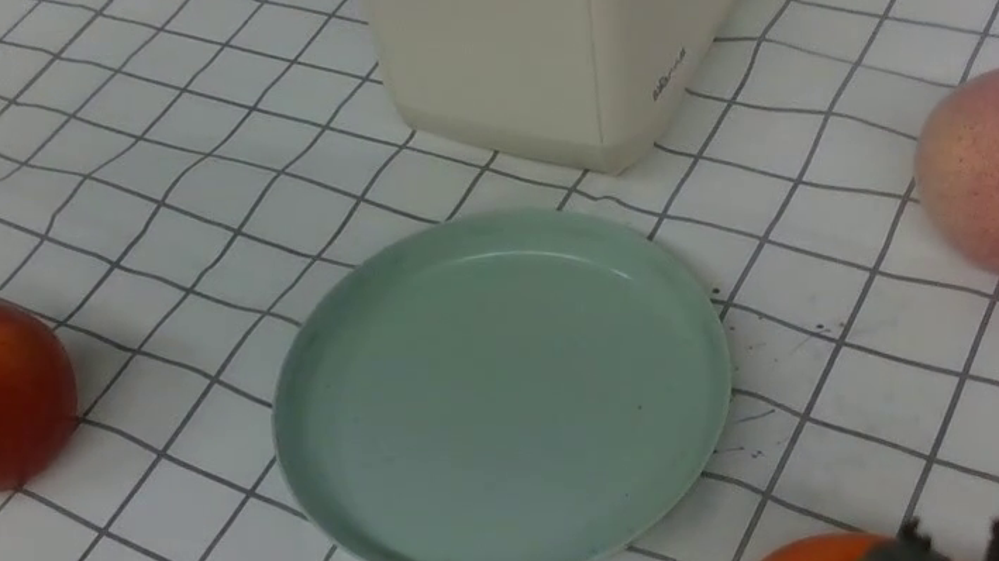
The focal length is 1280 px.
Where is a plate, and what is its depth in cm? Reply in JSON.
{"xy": [500, 409], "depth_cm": 52.5}
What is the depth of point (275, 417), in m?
0.524
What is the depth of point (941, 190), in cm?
49.0
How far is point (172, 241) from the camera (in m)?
0.636
